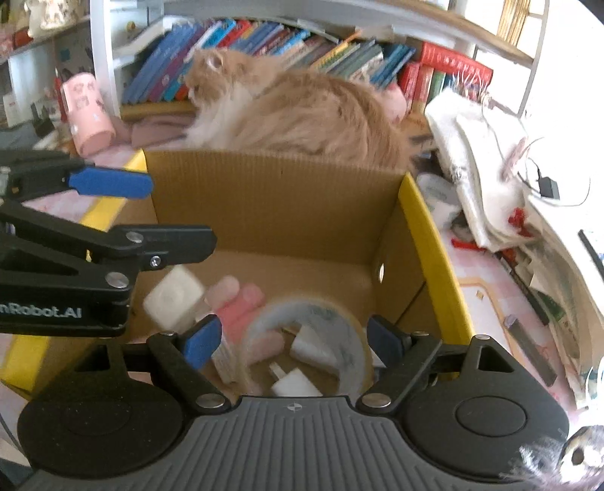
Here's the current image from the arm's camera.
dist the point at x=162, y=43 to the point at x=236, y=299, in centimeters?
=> Around 57.9 centimeters.
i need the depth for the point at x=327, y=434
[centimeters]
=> It's 4.6 centimeters away.
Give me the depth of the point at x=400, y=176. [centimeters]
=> Depth: 22.1 centimeters.
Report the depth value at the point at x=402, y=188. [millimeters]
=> It's about 222 millimeters away.
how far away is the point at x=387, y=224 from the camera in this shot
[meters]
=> 0.250 meters, roughly.
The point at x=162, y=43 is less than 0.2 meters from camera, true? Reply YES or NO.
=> NO
